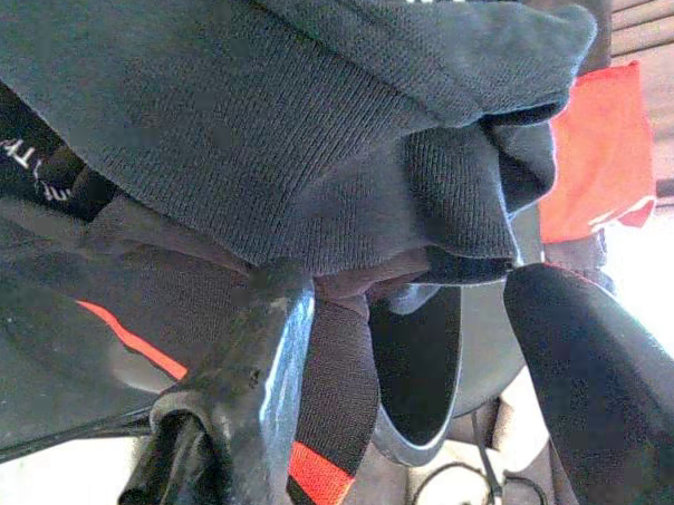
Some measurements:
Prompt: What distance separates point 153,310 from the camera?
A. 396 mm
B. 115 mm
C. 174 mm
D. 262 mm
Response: C. 174 mm

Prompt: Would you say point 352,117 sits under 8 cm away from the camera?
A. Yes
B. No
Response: B. No

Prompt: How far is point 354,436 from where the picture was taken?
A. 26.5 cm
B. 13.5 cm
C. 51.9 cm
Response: B. 13.5 cm

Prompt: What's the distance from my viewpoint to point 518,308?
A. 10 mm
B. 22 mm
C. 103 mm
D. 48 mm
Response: C. 103 mm

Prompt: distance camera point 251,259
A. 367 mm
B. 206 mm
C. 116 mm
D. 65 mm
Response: C. 116 mm

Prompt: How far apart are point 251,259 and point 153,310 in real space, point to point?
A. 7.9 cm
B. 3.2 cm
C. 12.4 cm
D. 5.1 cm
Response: A. 7.9 cm

